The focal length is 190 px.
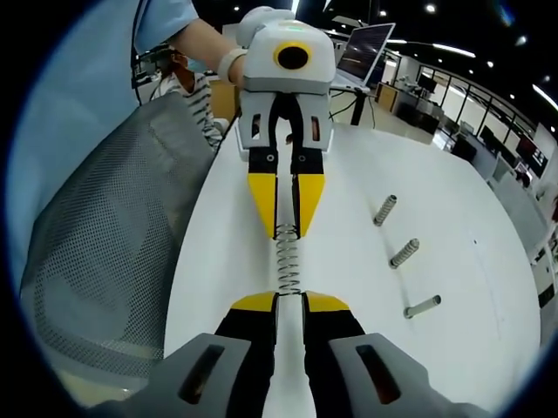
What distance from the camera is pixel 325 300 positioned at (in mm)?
94

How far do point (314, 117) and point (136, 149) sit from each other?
0.794 ft

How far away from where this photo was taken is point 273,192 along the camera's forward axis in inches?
5.13

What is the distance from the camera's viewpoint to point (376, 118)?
3.089m

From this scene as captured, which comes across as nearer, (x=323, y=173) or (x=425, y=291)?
(x=323, y=173)

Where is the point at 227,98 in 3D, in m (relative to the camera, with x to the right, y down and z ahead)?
(-0.633, -1.242, 1.661)

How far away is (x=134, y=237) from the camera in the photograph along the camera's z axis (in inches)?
6.86

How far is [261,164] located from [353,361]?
12.9cm

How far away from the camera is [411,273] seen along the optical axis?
0.700 ft

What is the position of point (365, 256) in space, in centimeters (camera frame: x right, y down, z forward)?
(10.8, 5.9, 23.1)

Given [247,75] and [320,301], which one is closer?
[320,301]

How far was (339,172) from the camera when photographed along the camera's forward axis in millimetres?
352

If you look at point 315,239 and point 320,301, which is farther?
point 315,239

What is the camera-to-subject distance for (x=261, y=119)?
0.138 meters

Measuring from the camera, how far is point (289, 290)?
121 millimetres

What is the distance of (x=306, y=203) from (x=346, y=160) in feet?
0.995

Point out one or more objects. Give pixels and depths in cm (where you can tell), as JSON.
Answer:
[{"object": "spring", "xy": [288, 256], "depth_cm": 13.5}, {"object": "laptop", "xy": [363, 52]}]

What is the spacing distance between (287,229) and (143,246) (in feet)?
0.640
